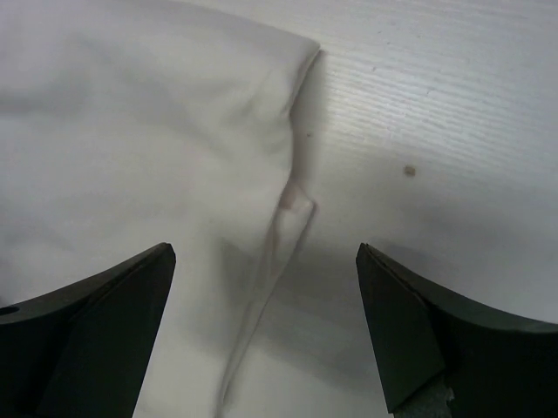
Q: More than 8 centimeters between the camera and the surface at column 322, row 125?
A: Yep.
Q: From where the camera stands, is the surface at column 263, row 128 or the surface at column 81, row 115 closer?
A: surface at column 263, row 128
Q: State how much farther from the camera the surface at column 106, row 295 is than the surface at column 38, row 317. [cm] Round it.
A: 2
Q: Give the depth of the surface at column 495, row 105 relative to the camera. [cm] Round it.
A: 16
Q: Give me the depth of the surface at column 485, row 269. [cm] Round it.
A: 17
